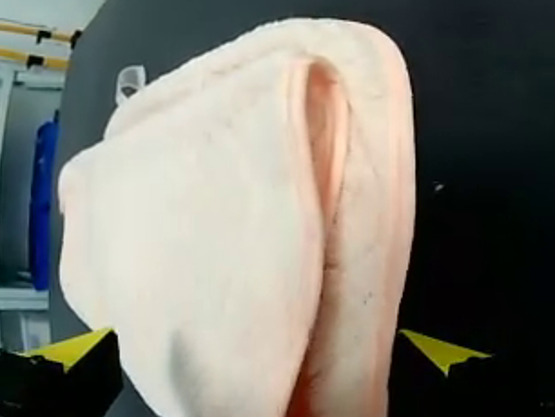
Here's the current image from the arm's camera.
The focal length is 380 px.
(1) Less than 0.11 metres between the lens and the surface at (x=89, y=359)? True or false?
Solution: True.
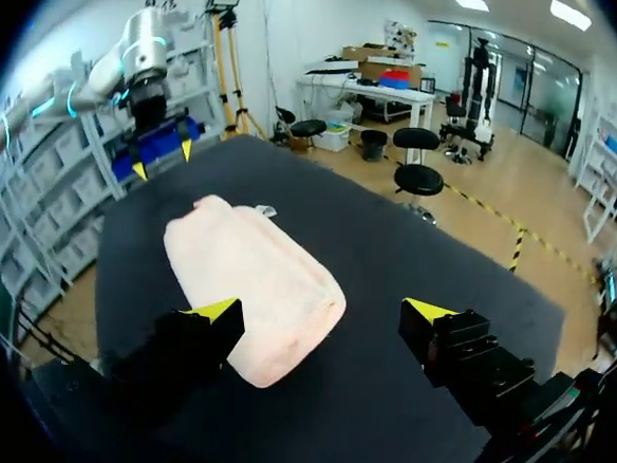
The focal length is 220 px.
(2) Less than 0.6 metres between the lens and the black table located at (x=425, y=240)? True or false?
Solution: True.
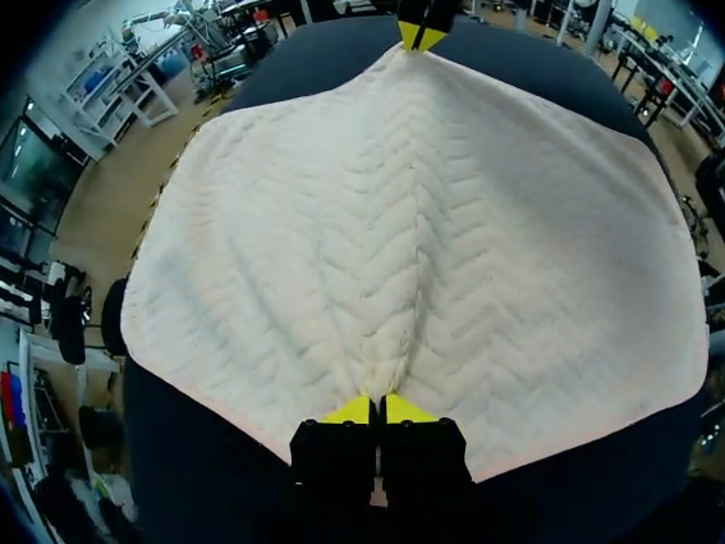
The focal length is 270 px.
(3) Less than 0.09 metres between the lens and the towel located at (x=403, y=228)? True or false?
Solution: False.
